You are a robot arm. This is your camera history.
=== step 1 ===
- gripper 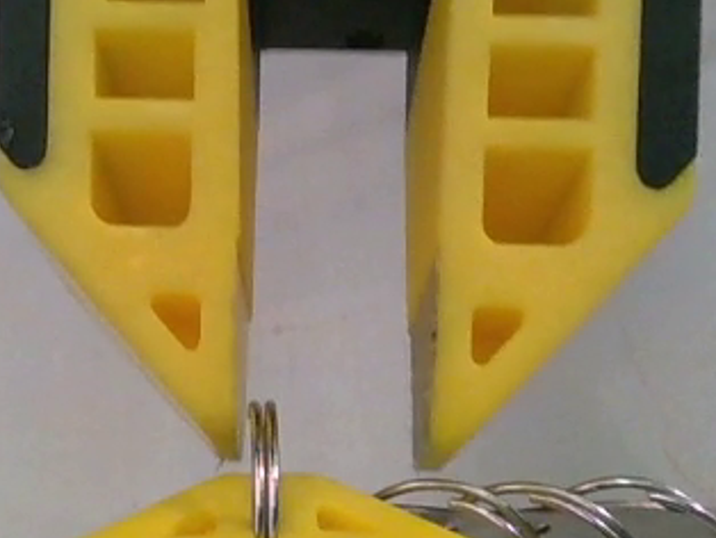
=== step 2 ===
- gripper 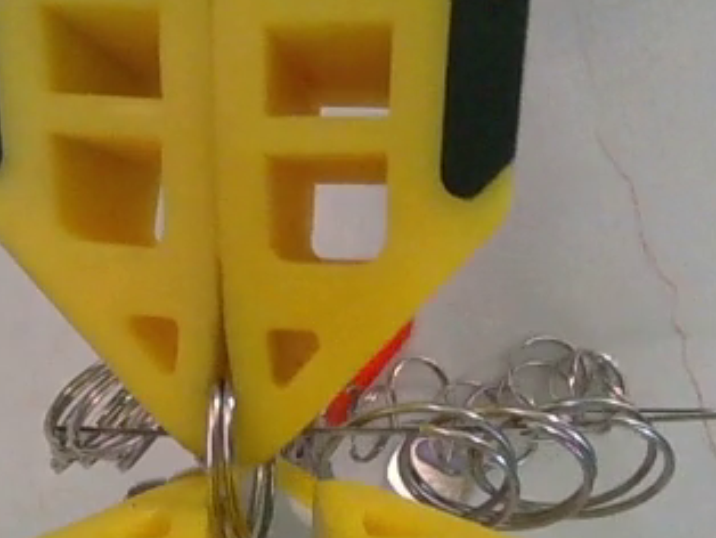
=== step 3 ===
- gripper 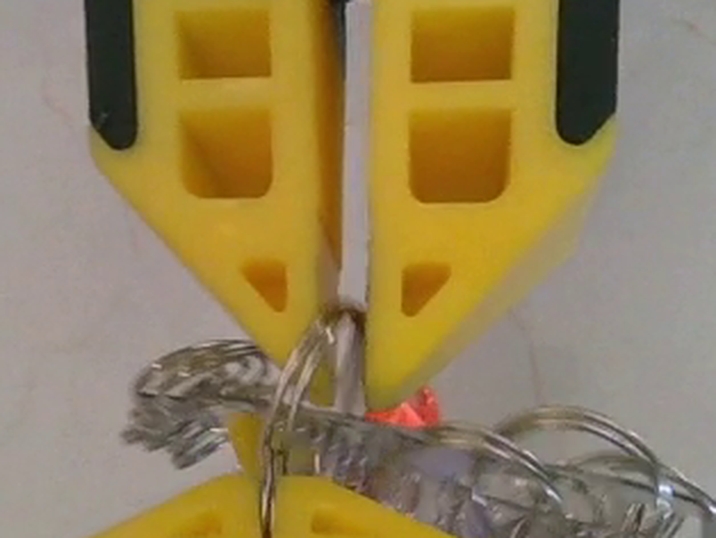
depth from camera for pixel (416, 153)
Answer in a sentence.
The camera sees pixel (416, 153) at a depth of 0.101 m.
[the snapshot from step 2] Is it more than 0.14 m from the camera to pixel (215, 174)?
no
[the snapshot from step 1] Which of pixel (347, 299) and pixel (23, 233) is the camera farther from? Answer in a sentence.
As for pixel (347, 299) and pixel (23, 233), the farther away is pixel (23, 233).
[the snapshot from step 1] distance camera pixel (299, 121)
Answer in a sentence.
The estimated depth of pixel (299, 121) from the camera is 0.340 m.
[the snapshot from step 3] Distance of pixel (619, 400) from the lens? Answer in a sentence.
From where the picture was taken, pixel (619, 400) is about 0.285 m away.
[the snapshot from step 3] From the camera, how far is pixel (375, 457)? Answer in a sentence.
In camera coordinates, pixel (375, 457) has a depth of 0.115 m.
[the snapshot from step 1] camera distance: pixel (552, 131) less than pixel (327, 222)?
yes
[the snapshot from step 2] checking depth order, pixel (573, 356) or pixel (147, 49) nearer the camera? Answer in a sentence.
Comparing pixel (573, 356) with pixel (147, 49), the nearer to the camera is pixel (147, 49).
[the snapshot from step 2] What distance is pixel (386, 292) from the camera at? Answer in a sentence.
Looking through the camera, pixel (386, 292) is about 0.080 m away.
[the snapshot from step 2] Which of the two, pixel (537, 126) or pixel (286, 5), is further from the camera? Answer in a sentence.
Of pixel (537, 126) and pixel (286, 5), the more remote from the camera is pixel (537, 126).
